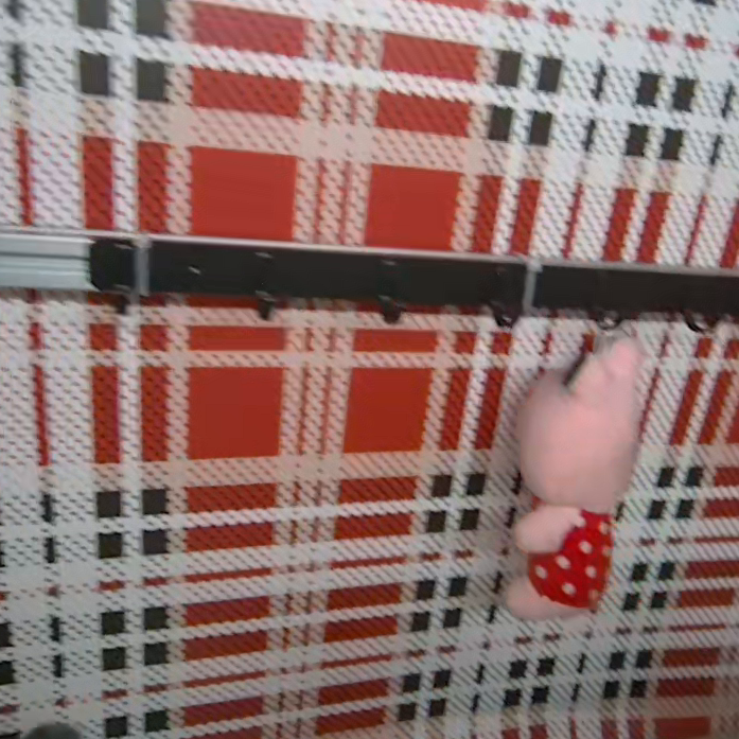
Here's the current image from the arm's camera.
How far is the plush pig at [583, 408] from where the picture was taken?
(a) 0.493 m (b) 0.931 m (c) 0.261 m (d) 1.758 m
Answer: a
Tell me how wide the plush pig at [583, 408] is.
(a) 0.076 m (b) 0.041 m
Answer: a
how long is the thing, the plush pig at [583, 408]
(a) 0.188 m (b) 0.089 m
Answer: a
